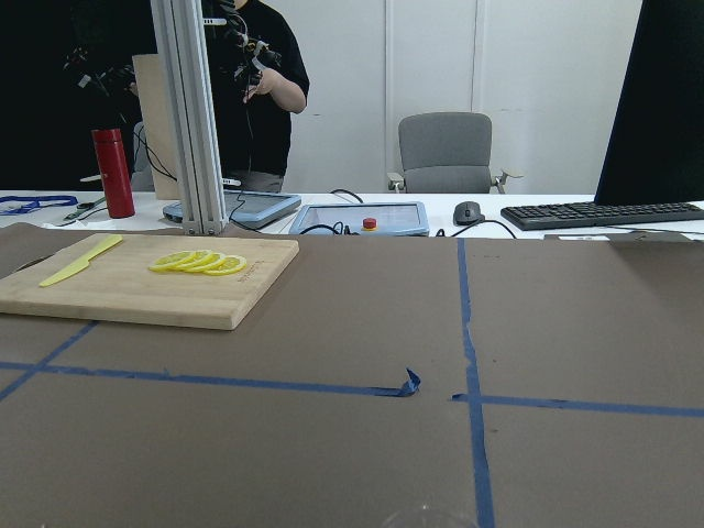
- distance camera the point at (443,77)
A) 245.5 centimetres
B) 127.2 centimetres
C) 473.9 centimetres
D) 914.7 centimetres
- A) 245.5 centimetres
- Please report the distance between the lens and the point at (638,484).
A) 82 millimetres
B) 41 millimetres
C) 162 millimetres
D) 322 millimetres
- D) 322 millimetres
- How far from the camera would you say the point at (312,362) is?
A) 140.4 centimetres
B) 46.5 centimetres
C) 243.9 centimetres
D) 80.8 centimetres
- B) 46.5 centimetres
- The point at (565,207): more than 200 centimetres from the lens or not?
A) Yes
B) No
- B) No
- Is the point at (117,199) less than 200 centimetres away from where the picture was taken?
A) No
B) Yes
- B) Yes
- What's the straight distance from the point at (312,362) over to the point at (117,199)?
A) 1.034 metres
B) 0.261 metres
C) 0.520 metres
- A) 1.034 metres
